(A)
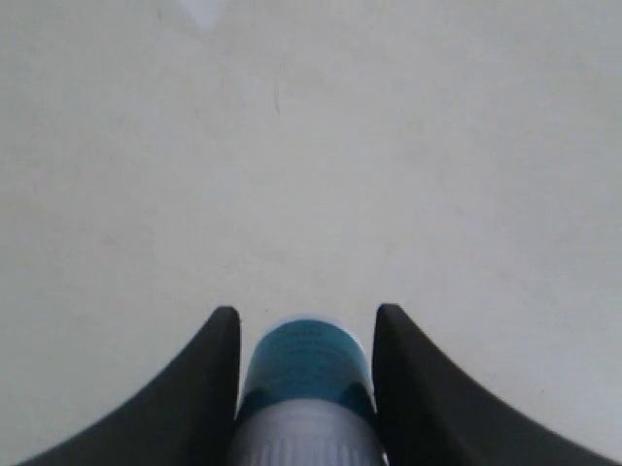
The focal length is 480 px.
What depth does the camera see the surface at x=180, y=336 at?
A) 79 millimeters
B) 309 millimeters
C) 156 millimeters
B)
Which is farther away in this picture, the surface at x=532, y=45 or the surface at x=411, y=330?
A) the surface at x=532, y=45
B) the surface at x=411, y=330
A)
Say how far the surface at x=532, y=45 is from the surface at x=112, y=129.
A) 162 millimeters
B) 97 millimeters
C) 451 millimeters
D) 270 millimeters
D)
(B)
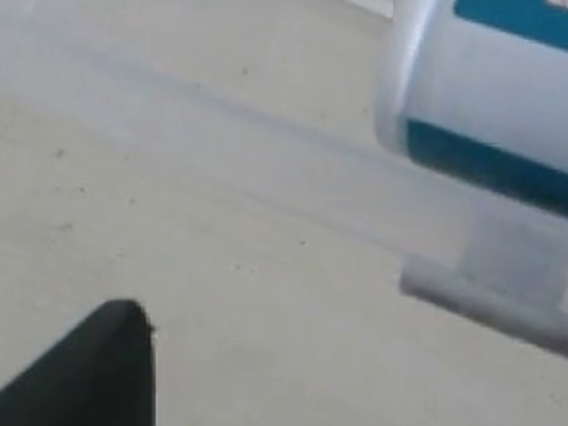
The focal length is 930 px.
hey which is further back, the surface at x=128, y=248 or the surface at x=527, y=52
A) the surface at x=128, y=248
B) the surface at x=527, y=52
A)
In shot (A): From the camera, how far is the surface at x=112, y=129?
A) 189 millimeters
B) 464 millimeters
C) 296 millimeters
C)
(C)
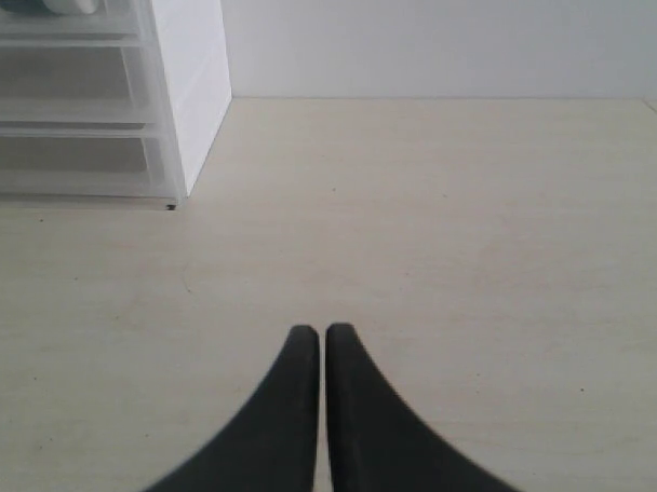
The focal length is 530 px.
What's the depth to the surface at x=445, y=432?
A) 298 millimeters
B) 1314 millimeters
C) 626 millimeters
A)
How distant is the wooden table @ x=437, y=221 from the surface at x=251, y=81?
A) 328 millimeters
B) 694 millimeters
A)
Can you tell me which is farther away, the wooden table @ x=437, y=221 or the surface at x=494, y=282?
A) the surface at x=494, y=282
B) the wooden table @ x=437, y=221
B)
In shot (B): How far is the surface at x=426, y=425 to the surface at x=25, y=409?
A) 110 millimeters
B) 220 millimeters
B)
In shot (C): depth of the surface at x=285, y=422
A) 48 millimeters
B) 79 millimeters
B)
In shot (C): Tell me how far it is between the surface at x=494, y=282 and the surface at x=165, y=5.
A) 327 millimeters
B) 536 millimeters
A)
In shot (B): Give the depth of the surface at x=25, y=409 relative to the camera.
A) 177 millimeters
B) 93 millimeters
B)
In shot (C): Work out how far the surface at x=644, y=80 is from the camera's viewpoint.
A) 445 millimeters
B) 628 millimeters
B)
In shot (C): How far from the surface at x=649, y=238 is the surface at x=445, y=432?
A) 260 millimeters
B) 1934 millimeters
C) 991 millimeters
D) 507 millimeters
A)
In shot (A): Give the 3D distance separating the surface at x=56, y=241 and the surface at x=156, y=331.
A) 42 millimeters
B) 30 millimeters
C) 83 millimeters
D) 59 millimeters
C)
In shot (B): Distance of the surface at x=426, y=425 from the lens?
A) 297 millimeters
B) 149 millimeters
A)
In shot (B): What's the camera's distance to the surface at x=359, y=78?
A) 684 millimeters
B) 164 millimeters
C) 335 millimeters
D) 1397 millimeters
C)
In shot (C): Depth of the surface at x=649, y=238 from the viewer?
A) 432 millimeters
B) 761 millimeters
A)
